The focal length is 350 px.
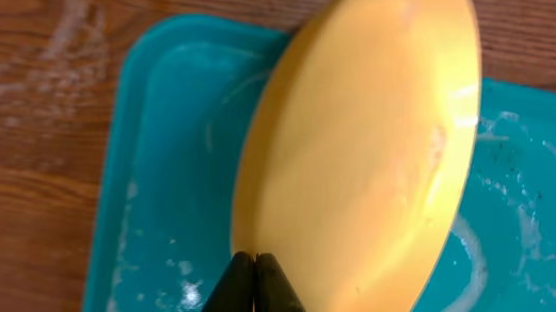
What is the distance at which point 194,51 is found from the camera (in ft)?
0.72

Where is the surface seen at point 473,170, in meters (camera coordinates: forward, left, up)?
(0.235, -0.127, -0.010)

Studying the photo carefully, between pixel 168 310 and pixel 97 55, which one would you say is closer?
pixel 97 55

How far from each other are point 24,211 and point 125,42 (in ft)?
0.48

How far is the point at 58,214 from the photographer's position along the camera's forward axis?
0.802ft

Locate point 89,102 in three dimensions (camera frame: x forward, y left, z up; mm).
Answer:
(231, 131, 37)

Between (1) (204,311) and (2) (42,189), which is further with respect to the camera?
(2) (42,189)

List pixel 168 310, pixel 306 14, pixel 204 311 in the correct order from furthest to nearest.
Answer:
1. pixel 168 310
2. pixel 306 14
3. pixel 204 311

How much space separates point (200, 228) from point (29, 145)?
13.7 centimetres

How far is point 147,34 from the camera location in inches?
8.72

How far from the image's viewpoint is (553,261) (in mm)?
246

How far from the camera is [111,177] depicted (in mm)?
232

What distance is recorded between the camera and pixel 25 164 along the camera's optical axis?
238mm

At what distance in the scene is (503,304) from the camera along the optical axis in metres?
0.25

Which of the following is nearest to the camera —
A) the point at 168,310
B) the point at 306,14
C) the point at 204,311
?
the point at 204,311

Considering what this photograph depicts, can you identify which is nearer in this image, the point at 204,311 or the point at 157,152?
the point at 204,311

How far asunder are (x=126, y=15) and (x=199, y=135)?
0.09 meters

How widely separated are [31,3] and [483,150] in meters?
0.32

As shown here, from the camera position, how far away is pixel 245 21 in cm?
22.1

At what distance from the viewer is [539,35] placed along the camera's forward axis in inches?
8.81

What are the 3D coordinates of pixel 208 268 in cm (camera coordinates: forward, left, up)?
(24.9, 5.0, -8.1)

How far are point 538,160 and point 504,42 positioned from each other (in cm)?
7.9

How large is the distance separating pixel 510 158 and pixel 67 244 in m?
0.31
